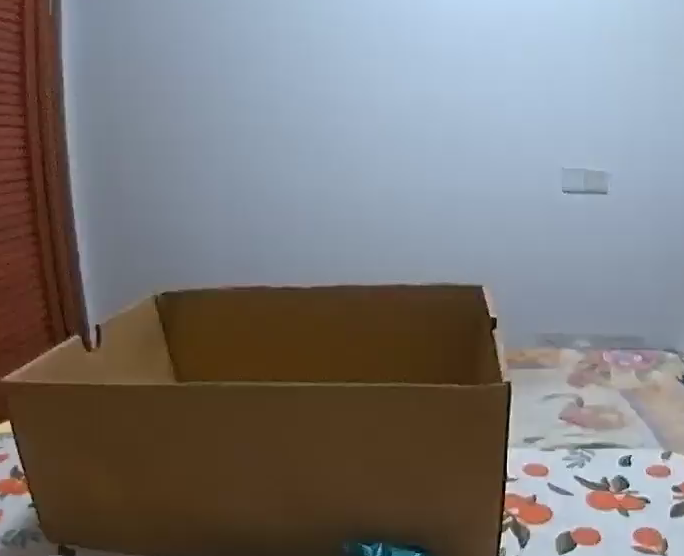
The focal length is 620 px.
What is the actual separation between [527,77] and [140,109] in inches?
56.51

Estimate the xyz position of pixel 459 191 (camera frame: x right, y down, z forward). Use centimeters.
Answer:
(41.2, -31.3, 215.3)

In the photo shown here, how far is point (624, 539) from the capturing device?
0.340 meters

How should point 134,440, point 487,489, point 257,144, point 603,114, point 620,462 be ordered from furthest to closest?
point 257,144 → point 603,114 → point 620,462 → point 134,440 → point 487,489

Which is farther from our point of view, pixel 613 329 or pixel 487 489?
pixel 613 329

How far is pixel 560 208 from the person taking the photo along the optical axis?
210.5 centimetres

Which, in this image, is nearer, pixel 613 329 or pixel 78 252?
pixel 613 329

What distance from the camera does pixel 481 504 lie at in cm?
30.6

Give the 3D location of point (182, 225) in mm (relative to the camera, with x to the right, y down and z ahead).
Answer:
(-612, -214, 2331)

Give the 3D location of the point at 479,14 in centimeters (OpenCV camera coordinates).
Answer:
(47.6, -95.2, 202.0)

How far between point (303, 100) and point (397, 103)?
33.4 centimetres

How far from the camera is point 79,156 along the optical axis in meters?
2.340

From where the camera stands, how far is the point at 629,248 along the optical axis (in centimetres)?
208.6

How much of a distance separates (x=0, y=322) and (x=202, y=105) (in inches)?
51.78

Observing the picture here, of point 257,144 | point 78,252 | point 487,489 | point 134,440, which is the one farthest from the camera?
point 78,252

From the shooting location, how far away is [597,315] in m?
2.154

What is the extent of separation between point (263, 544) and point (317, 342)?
0.233 meters

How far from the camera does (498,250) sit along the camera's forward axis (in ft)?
7.123

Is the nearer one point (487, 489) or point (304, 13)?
point (487, 489)

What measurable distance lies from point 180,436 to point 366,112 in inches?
76.97

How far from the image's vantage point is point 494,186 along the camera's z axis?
2129 millimetres

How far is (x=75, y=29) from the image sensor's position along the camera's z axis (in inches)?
88.36

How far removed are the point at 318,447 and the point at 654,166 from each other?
2.111 meters
